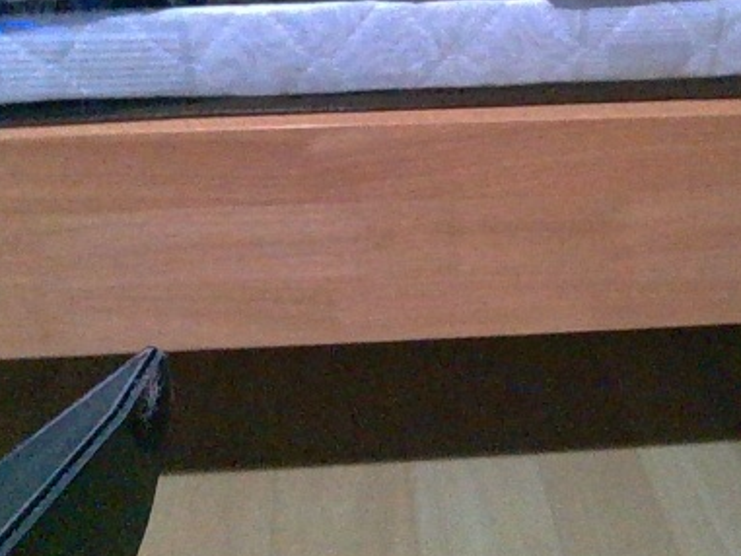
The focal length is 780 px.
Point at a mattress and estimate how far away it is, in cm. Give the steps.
Pixel: (354, 45)
Endpoints: (416, 0), (419, 89)
Size in pixels = √((419 − 416)² + (89 − 0)²) = 89 px
Physical size ≈ 5.6 cm
Depth = focal length × physical size / size in pixels = 780 × 5.6 / 89 = 49.1 cm
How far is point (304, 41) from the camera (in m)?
0.466
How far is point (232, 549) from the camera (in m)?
0.680
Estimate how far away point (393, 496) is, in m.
0.727
